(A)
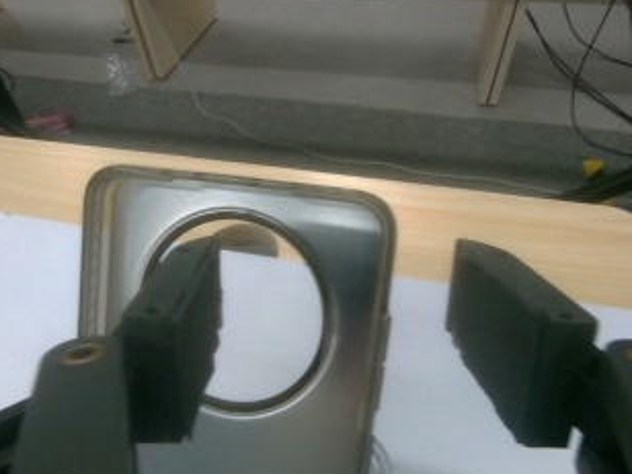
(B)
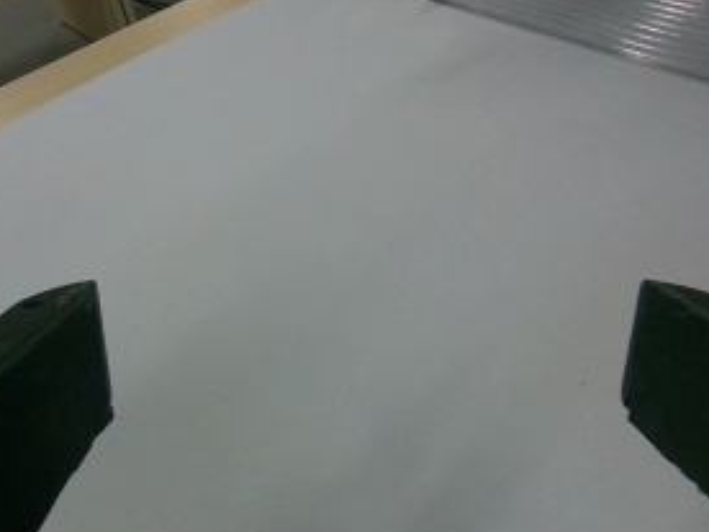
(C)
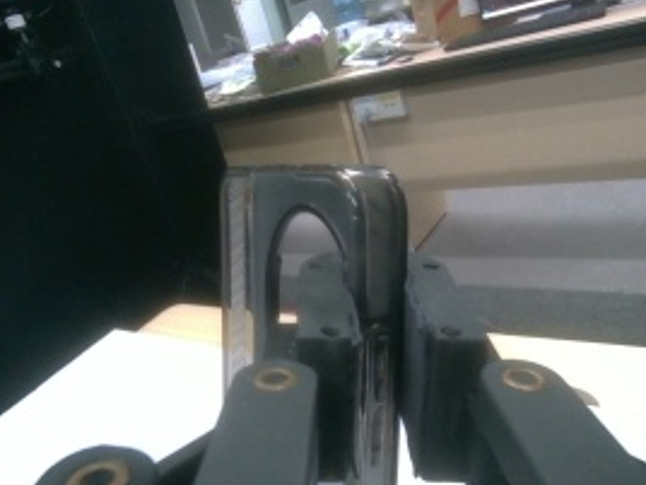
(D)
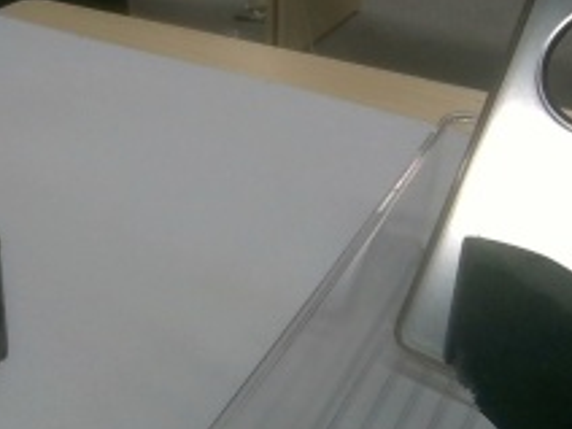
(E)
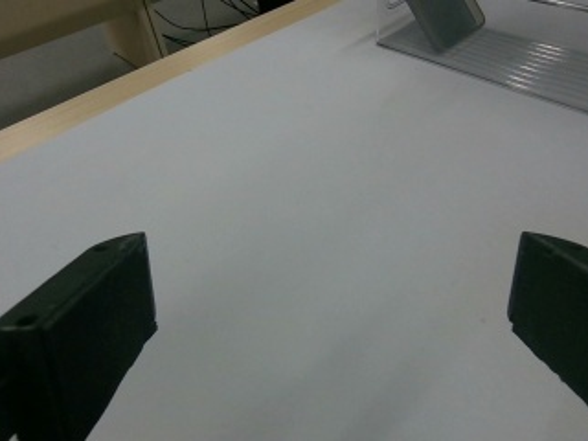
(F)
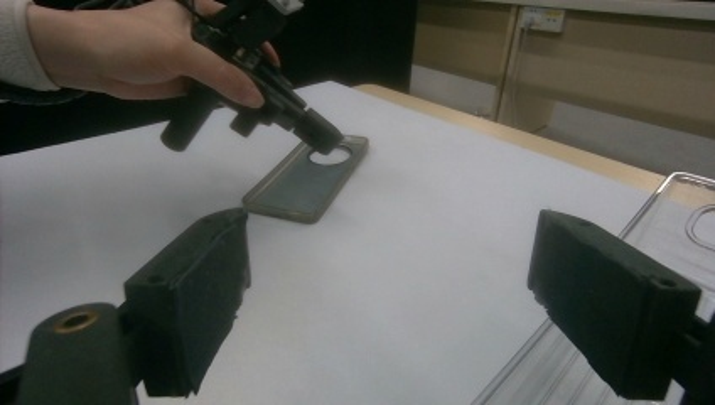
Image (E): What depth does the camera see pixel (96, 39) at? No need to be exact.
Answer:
around 2217 millimeters
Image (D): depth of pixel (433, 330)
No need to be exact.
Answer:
around 253 millimeters
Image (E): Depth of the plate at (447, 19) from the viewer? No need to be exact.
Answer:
around 413 millimeters
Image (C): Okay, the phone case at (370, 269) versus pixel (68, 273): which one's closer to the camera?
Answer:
the phone case at (370, 269)
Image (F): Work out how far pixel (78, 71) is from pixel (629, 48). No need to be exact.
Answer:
around 1648 millimeters
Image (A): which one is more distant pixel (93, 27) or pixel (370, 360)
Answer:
pixel (93, 27)
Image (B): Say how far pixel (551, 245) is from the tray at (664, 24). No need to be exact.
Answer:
around 234 millimeters
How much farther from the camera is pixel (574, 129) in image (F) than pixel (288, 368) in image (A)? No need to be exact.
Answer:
1890 millimeters
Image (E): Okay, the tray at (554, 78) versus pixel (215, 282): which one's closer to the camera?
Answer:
pixel (215, 282)
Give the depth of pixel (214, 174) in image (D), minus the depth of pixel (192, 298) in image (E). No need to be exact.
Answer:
124 millimeters
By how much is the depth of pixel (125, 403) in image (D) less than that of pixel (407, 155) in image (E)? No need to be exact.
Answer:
77 millimeters
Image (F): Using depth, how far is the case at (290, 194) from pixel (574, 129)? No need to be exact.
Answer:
around 2212 millimeters
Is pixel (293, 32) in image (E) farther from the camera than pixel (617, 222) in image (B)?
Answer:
yep
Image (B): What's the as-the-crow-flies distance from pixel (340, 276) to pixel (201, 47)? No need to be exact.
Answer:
around 250 millimeters
